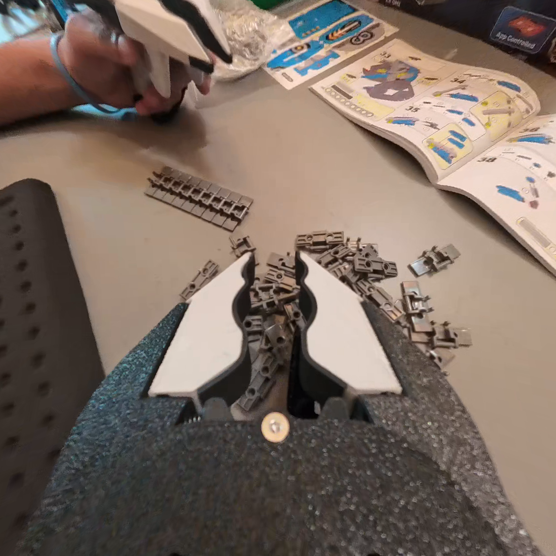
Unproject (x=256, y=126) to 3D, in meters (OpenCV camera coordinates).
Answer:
(-0.023, -0.166, 0.257)

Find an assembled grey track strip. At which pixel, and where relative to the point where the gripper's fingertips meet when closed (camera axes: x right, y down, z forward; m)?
(200,198), offset (-0.073, -0.060, 0.068)

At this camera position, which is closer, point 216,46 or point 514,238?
point 216,46

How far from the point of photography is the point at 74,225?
230 millimetres

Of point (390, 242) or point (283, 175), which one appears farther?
point (283, 175)

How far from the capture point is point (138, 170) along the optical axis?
0.250m

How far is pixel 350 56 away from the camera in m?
0.283

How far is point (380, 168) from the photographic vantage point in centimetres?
21.9

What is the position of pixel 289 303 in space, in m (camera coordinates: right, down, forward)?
(0.009, 0.019, 0.173)

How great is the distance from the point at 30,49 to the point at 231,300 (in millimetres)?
356

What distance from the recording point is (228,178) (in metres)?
0.234

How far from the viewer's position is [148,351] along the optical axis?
0.240ft

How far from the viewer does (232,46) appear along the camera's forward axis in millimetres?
255

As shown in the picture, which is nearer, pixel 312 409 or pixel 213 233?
pixel 312 409

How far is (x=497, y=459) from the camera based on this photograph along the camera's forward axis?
13.4cm

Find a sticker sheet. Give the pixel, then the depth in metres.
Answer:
(325, 45), 0.297 metres

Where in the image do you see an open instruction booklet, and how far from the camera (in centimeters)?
(451, 120), 20.6 centimeters

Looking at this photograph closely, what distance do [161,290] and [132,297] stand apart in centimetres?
2.6

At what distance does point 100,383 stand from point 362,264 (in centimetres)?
20.6

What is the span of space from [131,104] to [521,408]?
43.3 cm
